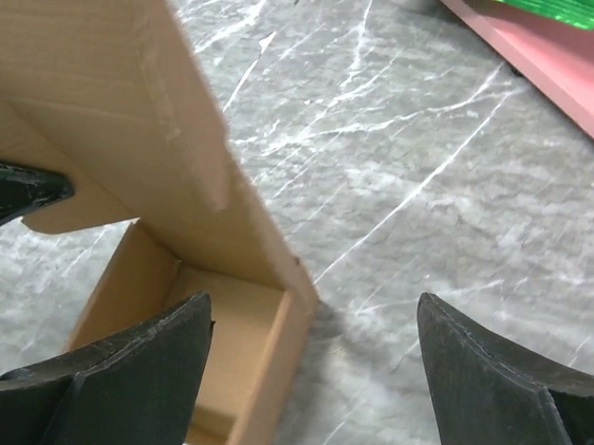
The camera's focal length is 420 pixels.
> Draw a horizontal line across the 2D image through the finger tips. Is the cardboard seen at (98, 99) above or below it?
Above.
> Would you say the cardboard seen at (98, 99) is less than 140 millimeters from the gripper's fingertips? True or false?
True.
